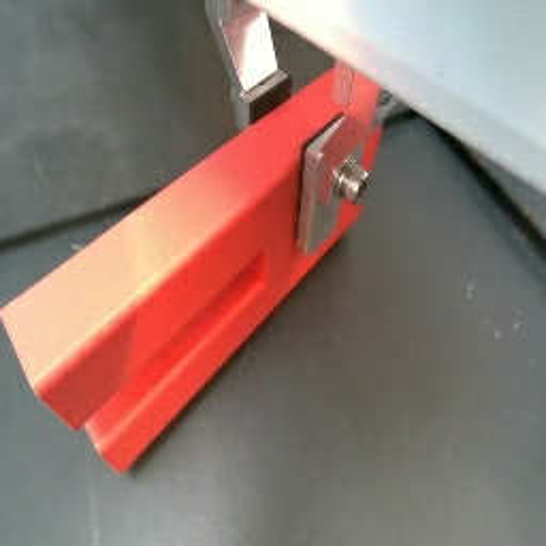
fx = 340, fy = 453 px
distance from the surface at (436,318) to the surface at (442,498) (inches)? Tell me briefly.
Answer: Just about 2.6 in.
Find the distance between the surface at (489,229) and the camera. I need it in inches. Answer in a sentence.
Answer: It's about 8.0 in away.
Compare the surface at (436,318) with the surface at (442,498): which one is closer to the camera? Answer in a sentence.
Answer: The nearer one is the surface at (442,498).
i need the depth for the surface at (459,126)
I need it in inches. Tell me briefly.
Answer: Roughly 2.5 in from the viewpoint.
Given the surface at (525,423) and the surface at (30,293), return the one closer to the camera. Answer in a sentence.
Answer: The closer one is the surface at (30,293).
